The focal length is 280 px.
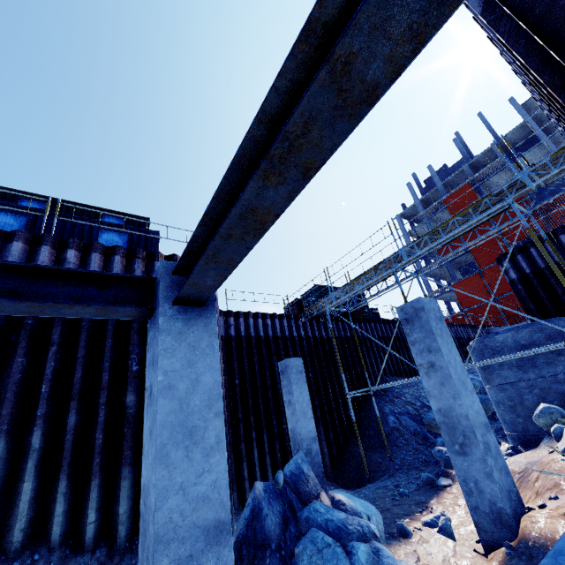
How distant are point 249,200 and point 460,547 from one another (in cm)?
633

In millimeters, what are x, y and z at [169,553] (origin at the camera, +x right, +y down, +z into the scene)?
(-835, 1992, 2080)

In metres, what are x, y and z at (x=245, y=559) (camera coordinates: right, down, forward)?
(-0.58, 4.36, 4.45)

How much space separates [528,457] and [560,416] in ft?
5.08

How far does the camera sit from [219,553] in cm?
223

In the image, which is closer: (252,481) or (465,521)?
(465,521)

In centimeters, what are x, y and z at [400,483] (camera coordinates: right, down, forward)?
(401, 683, 961)

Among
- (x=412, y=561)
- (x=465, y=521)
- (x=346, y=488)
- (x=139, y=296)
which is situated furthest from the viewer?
(x=346, y=488)

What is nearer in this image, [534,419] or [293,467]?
[293,467]

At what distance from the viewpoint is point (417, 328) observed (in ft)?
19.0

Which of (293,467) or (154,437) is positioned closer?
(154,437)

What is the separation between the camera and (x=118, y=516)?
17.6ft

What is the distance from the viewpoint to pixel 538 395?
8562 millimetres

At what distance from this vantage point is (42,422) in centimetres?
539

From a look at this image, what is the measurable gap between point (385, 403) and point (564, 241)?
1060 centimetres

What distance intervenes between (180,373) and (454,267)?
164 feet

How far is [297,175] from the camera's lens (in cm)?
164

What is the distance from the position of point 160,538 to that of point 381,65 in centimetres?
322

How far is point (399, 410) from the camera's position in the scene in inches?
574

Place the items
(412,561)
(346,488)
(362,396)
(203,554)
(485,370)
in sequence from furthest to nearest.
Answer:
(362,396) > (346,488) > (485,370) > (412,561) > (203,554)

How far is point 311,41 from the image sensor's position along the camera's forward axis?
137 centimetres

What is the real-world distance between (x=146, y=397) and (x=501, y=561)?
5405mm

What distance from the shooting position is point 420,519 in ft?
21.9
